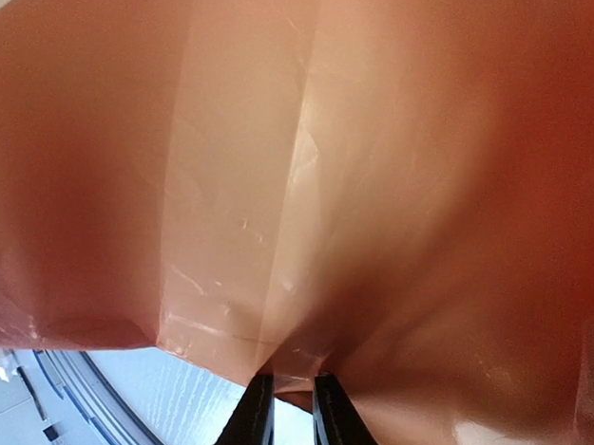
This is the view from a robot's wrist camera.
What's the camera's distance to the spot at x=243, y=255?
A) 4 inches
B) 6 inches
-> A) 4 inches
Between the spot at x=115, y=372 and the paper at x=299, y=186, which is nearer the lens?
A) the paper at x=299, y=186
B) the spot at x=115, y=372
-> A) the paper at x=299, y=186
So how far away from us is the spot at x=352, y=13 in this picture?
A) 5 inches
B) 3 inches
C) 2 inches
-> B) 3 inches
